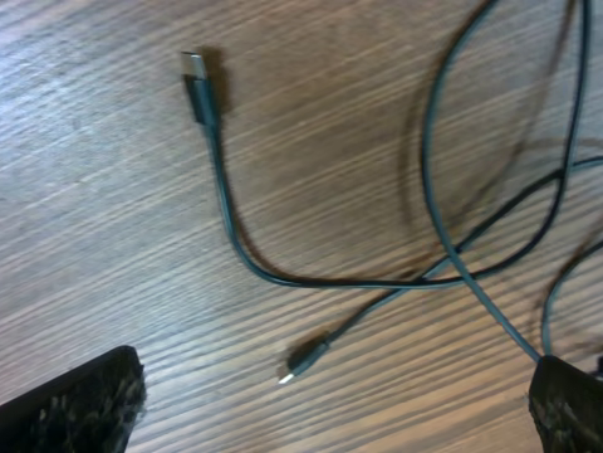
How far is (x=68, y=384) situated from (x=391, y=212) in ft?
0.411

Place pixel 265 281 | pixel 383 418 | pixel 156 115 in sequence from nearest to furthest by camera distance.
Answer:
pixel 156 115
pixel 265 281
pixel 383 418

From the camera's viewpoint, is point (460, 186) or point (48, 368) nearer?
point (460, 186)

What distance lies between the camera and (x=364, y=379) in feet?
0.684

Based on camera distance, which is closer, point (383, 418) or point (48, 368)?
point (48, 368)

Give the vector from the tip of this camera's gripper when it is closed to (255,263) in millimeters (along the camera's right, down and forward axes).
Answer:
(-27, -18, 79)

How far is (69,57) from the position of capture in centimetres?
13.7

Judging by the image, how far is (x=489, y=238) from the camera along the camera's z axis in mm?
176

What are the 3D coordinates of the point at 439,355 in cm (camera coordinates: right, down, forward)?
(7.1, 6.7, 20.5)

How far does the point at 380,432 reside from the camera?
8.98 inches

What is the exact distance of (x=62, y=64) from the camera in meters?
0.138

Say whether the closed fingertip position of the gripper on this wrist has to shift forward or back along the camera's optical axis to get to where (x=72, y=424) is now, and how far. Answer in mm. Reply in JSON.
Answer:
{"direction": "back", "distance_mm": 19}

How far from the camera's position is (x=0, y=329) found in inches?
7.09

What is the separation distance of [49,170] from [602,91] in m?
0.211

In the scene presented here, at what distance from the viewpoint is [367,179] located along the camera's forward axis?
0.160 metres

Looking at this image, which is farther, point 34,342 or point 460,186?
point 34,342

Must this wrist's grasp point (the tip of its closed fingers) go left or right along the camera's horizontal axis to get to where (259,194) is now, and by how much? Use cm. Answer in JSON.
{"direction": "left", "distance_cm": 2.5}

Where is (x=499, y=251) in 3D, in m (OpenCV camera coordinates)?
(0.091, 0.011, 0.179)

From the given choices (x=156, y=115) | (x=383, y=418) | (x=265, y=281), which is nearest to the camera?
(x=156, y=115)

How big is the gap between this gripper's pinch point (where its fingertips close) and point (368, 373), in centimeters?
12.2

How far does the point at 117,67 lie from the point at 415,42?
0.100m

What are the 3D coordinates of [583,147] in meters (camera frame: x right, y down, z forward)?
(0.119, -0.033, 0.160)

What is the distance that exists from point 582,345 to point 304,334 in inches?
6.15

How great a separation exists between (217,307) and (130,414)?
0.088m

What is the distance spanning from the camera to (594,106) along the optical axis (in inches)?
5.99

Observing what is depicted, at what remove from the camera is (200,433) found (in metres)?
0.217

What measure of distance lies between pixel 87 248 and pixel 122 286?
20 mm
